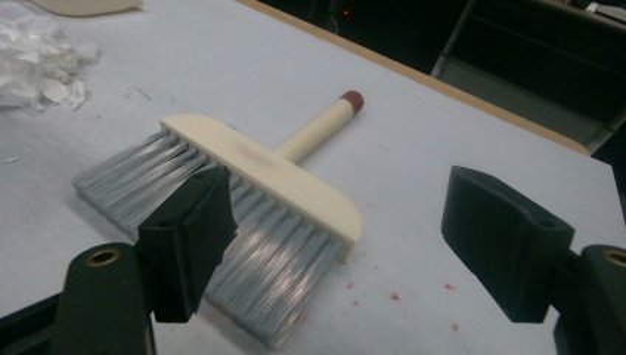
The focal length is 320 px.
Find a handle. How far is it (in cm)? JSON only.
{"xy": [294, 148], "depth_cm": 24.9}
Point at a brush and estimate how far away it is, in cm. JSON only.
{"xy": [296, 218], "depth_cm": 20.1}
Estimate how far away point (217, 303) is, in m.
0.158
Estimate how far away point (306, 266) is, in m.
0.180
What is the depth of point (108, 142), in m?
0.227
